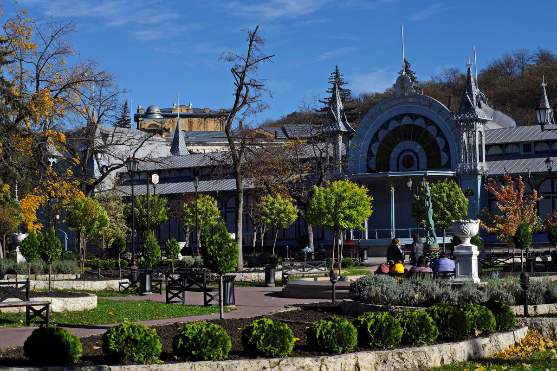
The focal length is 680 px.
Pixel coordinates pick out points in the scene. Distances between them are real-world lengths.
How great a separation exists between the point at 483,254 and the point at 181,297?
17.3m

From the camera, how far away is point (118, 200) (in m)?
48.4

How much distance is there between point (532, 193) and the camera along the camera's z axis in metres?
41.9

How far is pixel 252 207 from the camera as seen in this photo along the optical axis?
49438 mm

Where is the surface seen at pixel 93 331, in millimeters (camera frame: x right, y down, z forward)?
(-3561, 2826, 13211)

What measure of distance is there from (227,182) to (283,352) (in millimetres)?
44212

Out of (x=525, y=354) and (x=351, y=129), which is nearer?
(x=525, y=354)

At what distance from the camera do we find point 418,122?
44.3 metres

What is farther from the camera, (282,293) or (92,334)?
(282,293)

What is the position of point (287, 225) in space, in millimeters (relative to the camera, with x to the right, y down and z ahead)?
(552, 2419, 41719)

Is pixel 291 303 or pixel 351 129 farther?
pixel 351 129

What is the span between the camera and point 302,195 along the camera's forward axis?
1523 inches

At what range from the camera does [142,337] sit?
8750 mm

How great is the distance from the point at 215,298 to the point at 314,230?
1228 inches

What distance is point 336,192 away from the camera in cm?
2925

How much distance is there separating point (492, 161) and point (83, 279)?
29.3 metres

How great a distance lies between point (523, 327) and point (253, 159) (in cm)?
2979

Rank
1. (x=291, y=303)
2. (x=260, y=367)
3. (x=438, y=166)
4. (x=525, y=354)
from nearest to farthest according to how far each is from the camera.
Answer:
(x=260, y=367)
(x=525, y=354)
(x=291, y=303)
(x=438, y=166)

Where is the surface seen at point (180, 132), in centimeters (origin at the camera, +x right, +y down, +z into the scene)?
(-1083, -586, 7550)

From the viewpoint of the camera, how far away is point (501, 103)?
7912 centimetres

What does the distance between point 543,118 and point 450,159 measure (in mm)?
22547

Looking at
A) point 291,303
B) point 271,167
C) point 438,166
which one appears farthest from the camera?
point 438,166

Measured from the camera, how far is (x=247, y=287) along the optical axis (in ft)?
80.0
